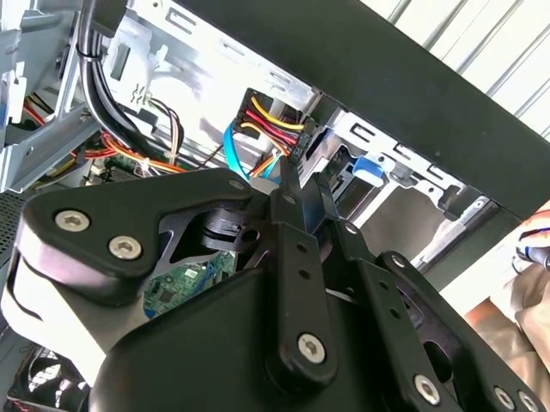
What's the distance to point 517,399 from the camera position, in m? 0.08
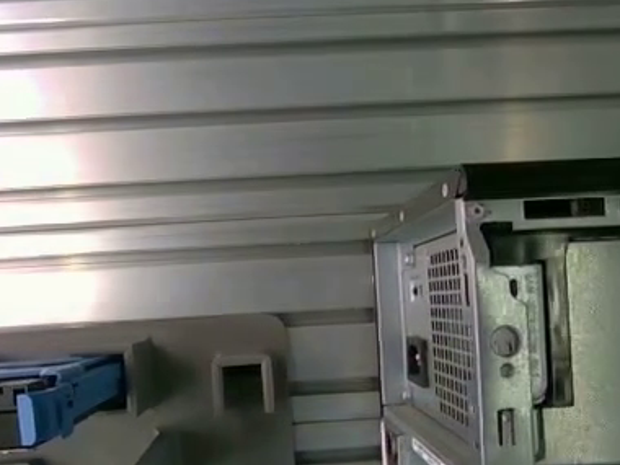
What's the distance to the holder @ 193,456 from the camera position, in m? 0.35
